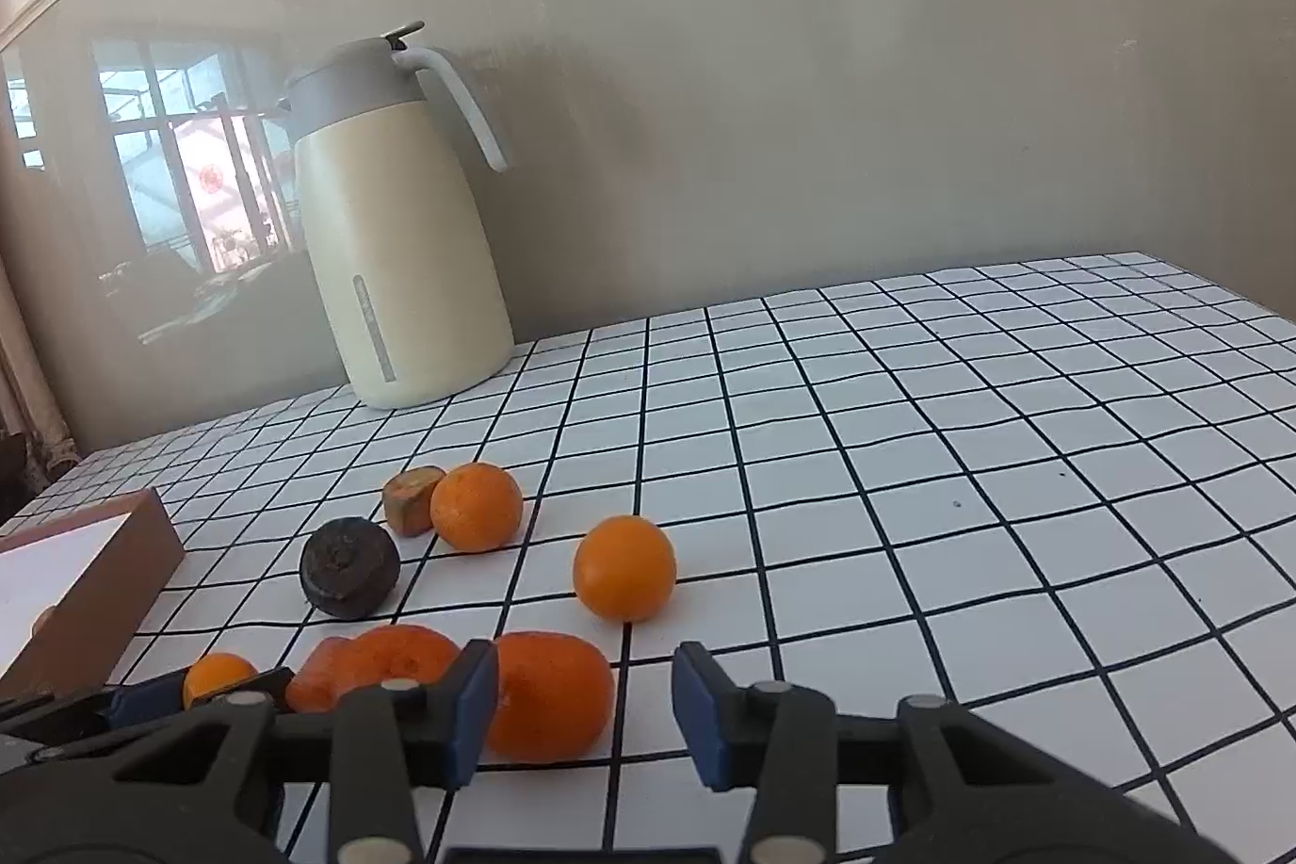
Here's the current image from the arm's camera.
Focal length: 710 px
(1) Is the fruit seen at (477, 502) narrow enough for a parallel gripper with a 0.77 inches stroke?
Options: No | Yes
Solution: No
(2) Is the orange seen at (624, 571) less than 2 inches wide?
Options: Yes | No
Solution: Yes
